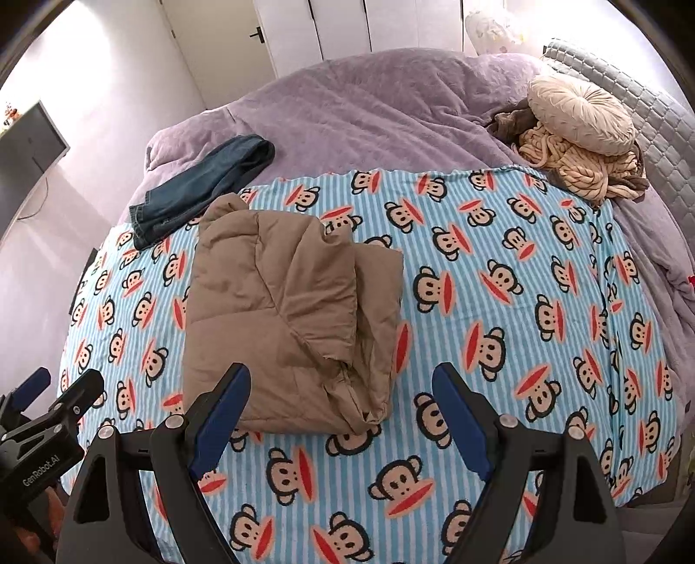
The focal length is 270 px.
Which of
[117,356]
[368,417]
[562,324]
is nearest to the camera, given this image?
[368,417]

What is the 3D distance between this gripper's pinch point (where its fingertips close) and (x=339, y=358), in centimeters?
15.0

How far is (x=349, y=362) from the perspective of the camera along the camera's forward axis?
284 millimetres

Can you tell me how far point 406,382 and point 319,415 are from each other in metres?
0.14

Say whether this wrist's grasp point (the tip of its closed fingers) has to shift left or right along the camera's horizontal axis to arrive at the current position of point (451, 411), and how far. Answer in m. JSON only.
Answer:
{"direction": "right", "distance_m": 0.042}

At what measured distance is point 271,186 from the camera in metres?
0.57

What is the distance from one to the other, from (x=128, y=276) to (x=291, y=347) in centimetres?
52.4

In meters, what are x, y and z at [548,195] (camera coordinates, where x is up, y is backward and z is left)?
(0.228, -0.446, -0.475)

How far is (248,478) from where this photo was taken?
28.9 cm

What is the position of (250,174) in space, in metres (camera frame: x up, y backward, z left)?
(0.312, -0.615, 0.234)

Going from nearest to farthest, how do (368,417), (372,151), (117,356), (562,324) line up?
1. (368,417)
2. (562,324)
3. (117,356)
4. (372,151)

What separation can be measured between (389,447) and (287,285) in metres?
0.24

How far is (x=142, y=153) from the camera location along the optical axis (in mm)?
1359

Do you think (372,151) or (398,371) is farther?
(372,151)

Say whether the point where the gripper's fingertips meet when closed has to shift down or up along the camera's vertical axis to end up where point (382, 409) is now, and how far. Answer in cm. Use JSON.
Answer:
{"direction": "down", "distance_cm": 8.3}

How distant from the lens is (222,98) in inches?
76.79

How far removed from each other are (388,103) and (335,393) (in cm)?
87.1

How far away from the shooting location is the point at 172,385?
0.37 metres

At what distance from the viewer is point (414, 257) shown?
1.443 feet

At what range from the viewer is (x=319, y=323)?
286 mm

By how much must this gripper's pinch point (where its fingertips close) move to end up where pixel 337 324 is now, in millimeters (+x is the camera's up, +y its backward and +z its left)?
(5, -159, 5)

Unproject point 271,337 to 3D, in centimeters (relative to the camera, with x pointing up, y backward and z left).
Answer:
(-4.5, -27.7, 7.5)

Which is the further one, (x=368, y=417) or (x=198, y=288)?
(x=198, y=288)

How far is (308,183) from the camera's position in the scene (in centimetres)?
56.3

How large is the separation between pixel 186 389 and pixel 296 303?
18.1cm

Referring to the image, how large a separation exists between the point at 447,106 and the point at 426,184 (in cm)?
39.0

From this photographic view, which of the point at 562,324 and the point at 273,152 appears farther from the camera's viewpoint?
the point at 273,152
